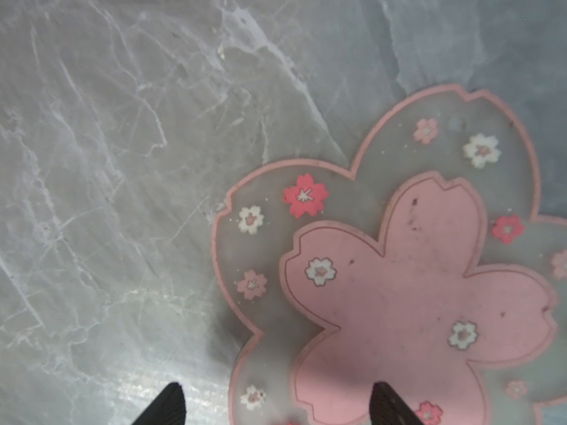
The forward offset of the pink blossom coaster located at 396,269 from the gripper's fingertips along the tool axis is 2.6 centimetres.
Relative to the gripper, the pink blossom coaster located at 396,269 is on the right.
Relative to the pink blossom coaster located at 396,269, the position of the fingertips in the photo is lower.
